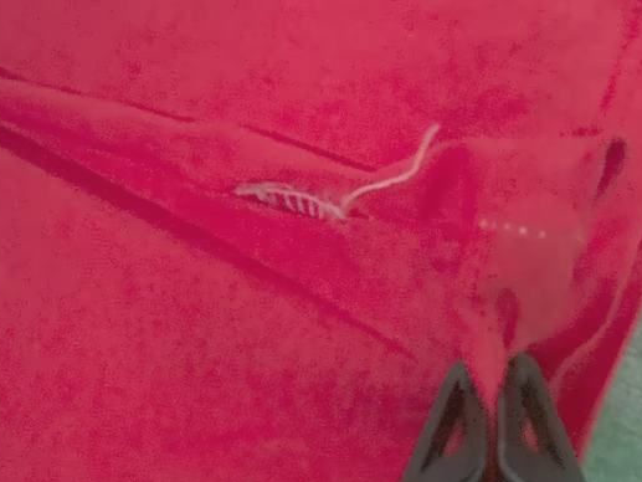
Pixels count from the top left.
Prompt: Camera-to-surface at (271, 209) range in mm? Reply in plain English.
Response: It's roughly 126 mm from the lens.

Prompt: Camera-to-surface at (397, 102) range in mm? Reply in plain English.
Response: It's roughly 128 mm from the lens.

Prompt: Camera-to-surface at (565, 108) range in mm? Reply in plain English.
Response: It's roughly 117 mm from the lens.

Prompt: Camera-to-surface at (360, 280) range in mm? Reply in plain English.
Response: It's roughly 116 mm from the lens.

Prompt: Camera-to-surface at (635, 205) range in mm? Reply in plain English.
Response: It's roughly 108 mm from the lens.

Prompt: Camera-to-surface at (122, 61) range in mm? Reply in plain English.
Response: It's roughly 146 mm from the lens.

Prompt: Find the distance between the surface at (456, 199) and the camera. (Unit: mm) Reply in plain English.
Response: I'd estimate 115 mm.

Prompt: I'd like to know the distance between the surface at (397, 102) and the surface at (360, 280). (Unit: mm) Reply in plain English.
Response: Estimated: 39 mm.

